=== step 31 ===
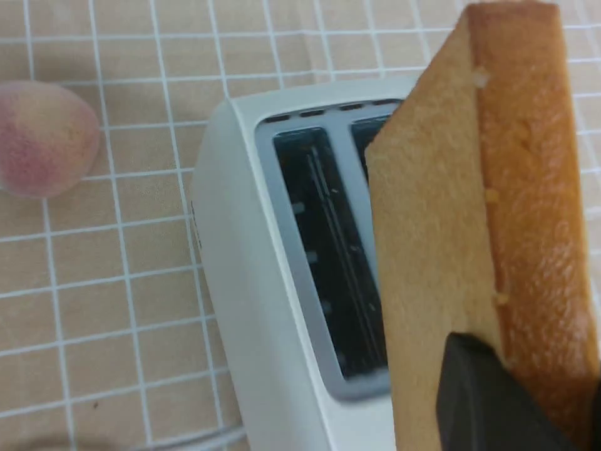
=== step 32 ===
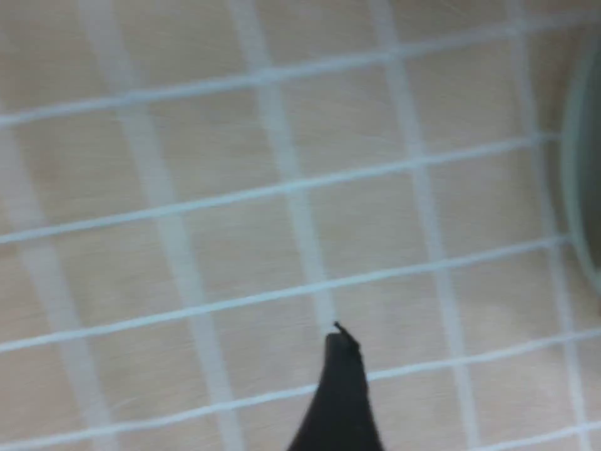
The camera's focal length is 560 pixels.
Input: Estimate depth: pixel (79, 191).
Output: 0.193 m
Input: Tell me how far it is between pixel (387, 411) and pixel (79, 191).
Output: 0.146 m
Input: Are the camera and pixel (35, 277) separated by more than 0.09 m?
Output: yes
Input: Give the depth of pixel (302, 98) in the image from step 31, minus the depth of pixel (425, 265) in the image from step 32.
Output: 0.071 m
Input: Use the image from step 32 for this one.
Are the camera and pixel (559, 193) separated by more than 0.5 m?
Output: no
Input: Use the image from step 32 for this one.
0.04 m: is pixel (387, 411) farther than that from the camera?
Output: yes
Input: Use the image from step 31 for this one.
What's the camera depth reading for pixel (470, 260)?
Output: 0.112 m
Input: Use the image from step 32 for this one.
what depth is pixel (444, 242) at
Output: 0.218 m
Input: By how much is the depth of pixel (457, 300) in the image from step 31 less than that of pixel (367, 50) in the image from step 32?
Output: 0.081 m
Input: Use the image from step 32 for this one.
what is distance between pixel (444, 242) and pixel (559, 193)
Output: 0.048 m
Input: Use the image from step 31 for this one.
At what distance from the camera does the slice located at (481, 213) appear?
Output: 0.106 m
